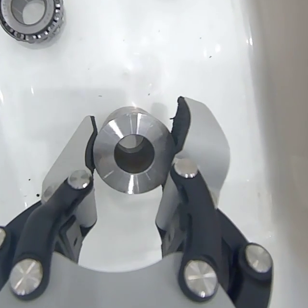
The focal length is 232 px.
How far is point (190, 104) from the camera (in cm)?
11.1
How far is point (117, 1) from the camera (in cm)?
14.2
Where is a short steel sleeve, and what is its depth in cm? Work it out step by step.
Position in the image: (133, 155)
Opposite edges: (119, 191), (147, 113)
Span in the image = √((147 − 119)² + (191 − 113)²) = 83 px
Physical span ≈ 3.9 cm
Distance = focal length × physical span ÷ span in the image = 232 × 3.9 ÷ 83 = 10.9 cm
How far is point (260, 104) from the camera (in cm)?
14.8
